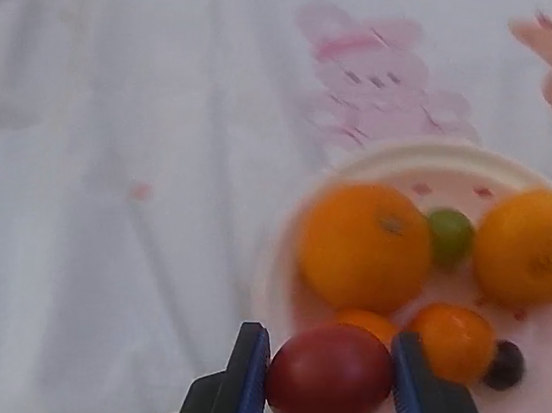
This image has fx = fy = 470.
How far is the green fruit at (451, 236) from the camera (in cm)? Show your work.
True span ~ 3.0 cm
Edges: (447, 208), (456, 266)
Apparent span = sqrt((456 - 447)**2 + (266 - 208)**2) = 59 px
Depth = focal length * true span / apparent span = 470 * 3.0 / 59 = 23.9 cm
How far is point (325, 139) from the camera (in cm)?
27.8
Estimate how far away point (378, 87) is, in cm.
30.0
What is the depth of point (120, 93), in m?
0.269
